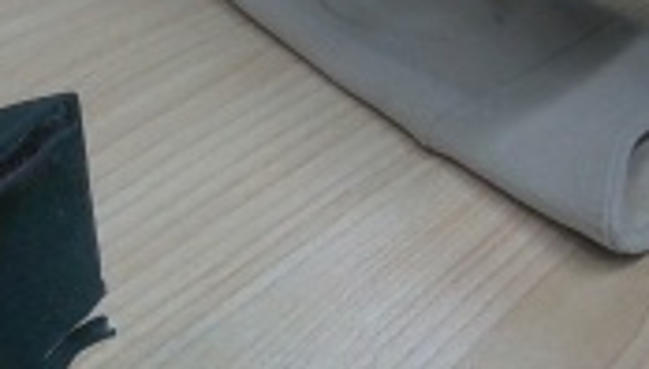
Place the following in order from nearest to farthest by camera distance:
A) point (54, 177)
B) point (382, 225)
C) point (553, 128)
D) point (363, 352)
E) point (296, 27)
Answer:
point (54, 177) < point (363, 352) < point (382, 225) < point (553, 128) < point (296, 27)

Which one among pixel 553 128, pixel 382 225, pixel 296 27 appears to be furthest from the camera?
pixel 296 27

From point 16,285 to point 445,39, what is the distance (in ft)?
0.620

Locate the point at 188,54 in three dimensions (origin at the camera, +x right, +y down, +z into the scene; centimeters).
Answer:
(-4.0, -4.0, 24.7)

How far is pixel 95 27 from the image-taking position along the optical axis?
261 mm

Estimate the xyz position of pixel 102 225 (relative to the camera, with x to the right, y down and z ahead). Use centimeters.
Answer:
(-5.0, 0.9, 19.2)

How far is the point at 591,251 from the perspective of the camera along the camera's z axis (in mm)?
180

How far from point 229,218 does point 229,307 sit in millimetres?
27

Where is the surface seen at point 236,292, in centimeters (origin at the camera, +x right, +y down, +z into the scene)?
(-1.8, 2.2, 17.5)

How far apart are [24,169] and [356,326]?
0.325 feet

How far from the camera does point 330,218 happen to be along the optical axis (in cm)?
19.1

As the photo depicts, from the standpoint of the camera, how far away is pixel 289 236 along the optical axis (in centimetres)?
18.7

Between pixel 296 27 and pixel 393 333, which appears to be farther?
pixel 296 27

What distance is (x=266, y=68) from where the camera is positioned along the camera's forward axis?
241 mm

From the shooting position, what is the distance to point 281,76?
0.777 ft

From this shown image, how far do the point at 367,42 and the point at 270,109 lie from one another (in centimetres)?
4.1

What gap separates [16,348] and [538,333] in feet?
0.365

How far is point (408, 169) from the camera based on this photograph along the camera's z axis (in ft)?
0.670

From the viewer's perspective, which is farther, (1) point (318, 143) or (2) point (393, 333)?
(1) point (318, 143)

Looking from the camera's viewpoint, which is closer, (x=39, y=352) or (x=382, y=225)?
(x=39, y=352)

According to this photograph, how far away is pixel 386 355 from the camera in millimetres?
161

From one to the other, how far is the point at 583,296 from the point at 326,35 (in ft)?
0.382

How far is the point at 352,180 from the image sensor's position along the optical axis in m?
0.202
